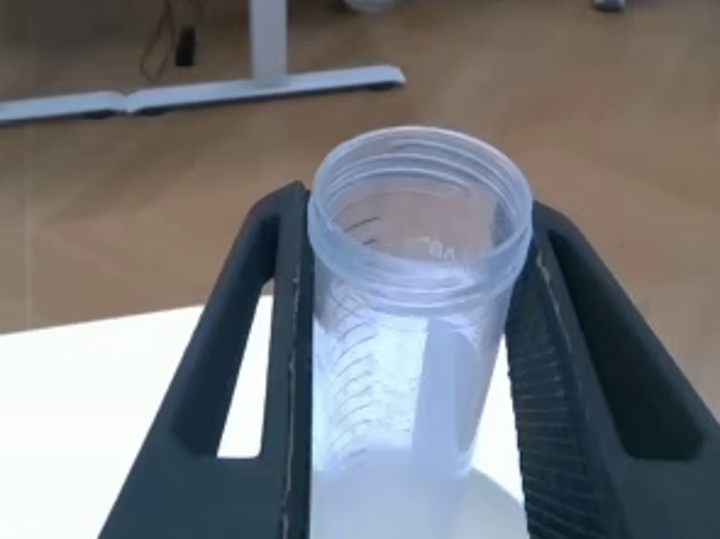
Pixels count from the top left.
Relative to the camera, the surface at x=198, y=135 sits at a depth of 1.57 m.
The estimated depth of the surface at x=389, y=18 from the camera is 1.93 m.
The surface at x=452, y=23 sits 1.93 m from the camera.
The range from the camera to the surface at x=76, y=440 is 0.28 m.
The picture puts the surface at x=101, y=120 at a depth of 1.59 m.
